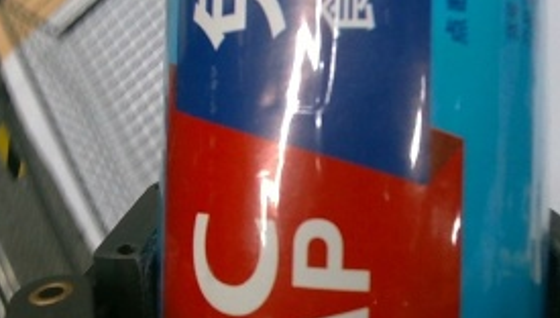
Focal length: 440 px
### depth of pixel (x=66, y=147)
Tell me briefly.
Pixel (x=66, y=147) sits about 0.370 metres away.

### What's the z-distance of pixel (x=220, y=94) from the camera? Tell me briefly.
0.061 metres.

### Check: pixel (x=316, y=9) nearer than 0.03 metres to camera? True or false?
False

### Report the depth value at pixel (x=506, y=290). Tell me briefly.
It's roughly 0.059 metres from the lens.

